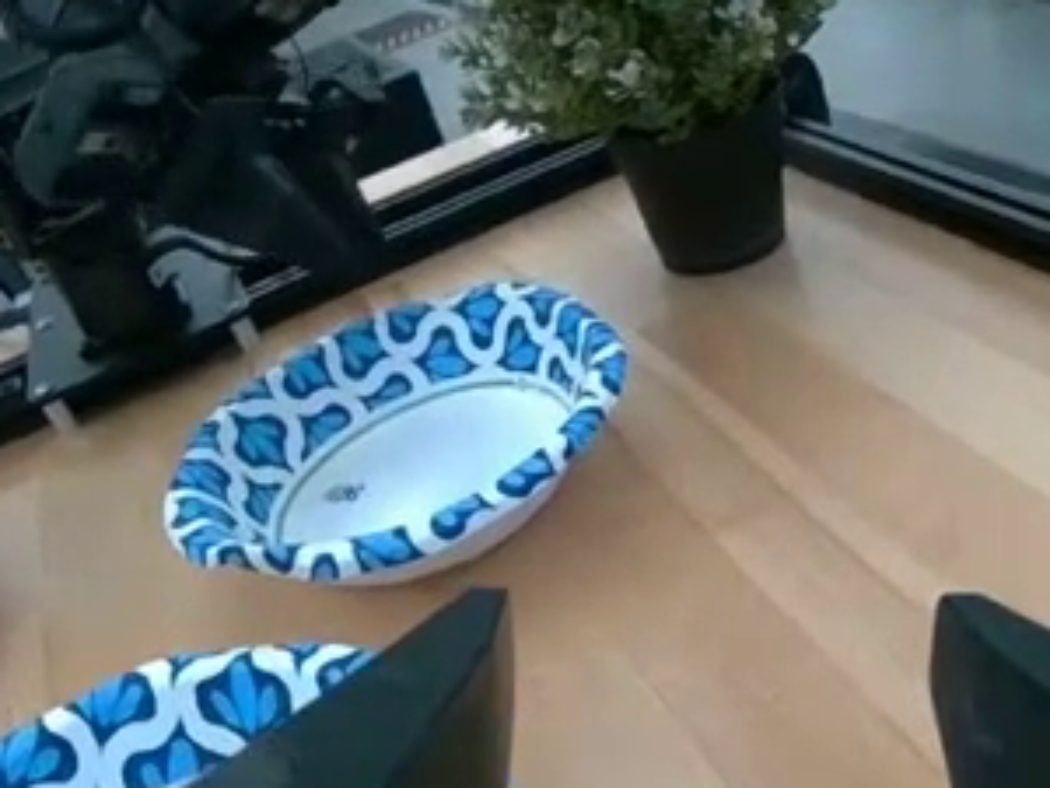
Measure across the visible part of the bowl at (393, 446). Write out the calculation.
Actual size ≈ 17.5 cm
Edge pixels: (184, 548), (618, 344)
Apparent size = √((618 − 184)² + (548 − 344)²) = 480 px
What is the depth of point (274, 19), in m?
0.46
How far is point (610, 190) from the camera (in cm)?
69.2
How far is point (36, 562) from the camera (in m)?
0.51
